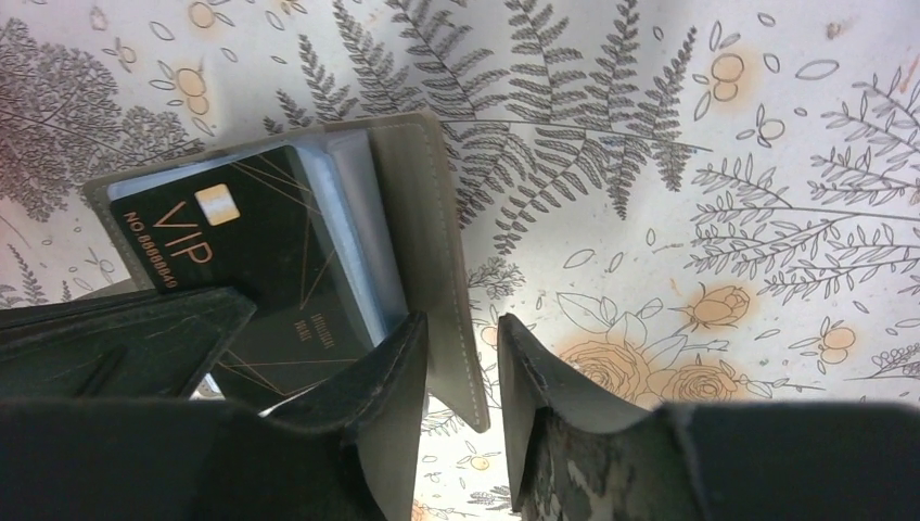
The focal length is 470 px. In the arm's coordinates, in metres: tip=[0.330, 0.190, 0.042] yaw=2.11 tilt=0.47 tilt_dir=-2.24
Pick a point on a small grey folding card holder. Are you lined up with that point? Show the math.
Small grey folding card holder: at (407, 141)
Going straight down, the gripper lands at: (464, 316)
Offset right in the image ≈ -0.017 m
Offset up in the image ≈ 0.055 m
Image right, in the arm's axes = (cos(yaw), sin(yaw)) = (cos(2.11), sin(2.11)) = (-0.513, 0.858)
Image up, in the arm's axes = (-sin(yaw), cos(yaw)) = (-0.858, -0.513)
Move = offset right * image right + offset up * image up = -0.017 * (-0.513, 0.858) + 0.055 * (-0.858, -0.513) = (-0.038, -0.043) m
Target = tip + move = (0.330, 0.190) + (-0.038, -0.043) = (0.292, 0.147) m
Length of the move = sqrt((-0.038)^2 + (-0.043)^2) = 0.057 m
Lined up (within 0.02 m)? 0.057 >= 0.02, so no
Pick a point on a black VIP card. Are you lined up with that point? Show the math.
Black VIP card: at (225, 227)
Going straight down, the gripper lands at: (464, 316)
Offset right in the image ≈ -0.072 m
Offset up in the image ≈ 0.030 m
Image right, in the arm's axes = (cos(yaw), sin(yaw)) = (cos(2.11), sin(2.11)) = (-0.513, 0.858)
Image up, in the arm's axes = (-sin(yaw), cos(yaw)) = (-0.858, -0.513)
Move = offset right * image right + offset up * image up = -0.072 * (-0.513, 0.858) + 0.030 * (-0.858, -0.513) = (0.011, -0.077) m
Target = tip + move = (0.330, 0.190) + (0.011, -0.077) = (0.341, 0.113) m
Length of the move = sqrt(0.011^2 + (-0.077)^2) = 0.078 m
Lined up (within 0.02 m)? 0.078 >= 0.02, so no
